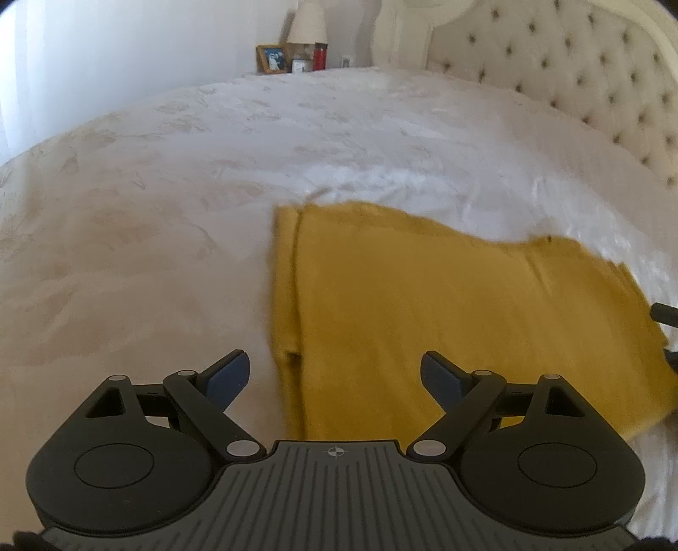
In the real scene, the white embroidered bed cover at (178, 204) and the point at (327, 243) are separated by 18 centimeters, point to point.
The camera depth at the point at (399, 420) is 17 centimeters.
The picture puts the point at (575, 197) at a depth of 50 centimeters.
Along the camera's viewing axis, the white embroidered bed cover at (178, 204) is 30 centimeters out.
The direct distance between the point at (399, 420) and the point at (412, 383) works out to 3 centimeters.
In this image, the depth of the point at (457, 272) is roughly 26 centimeters.
Looking through the camera, the point at (268, 178) is about 35 centimeters away.
The camera is separated from the point at (327, 243) by 26 centimeters.
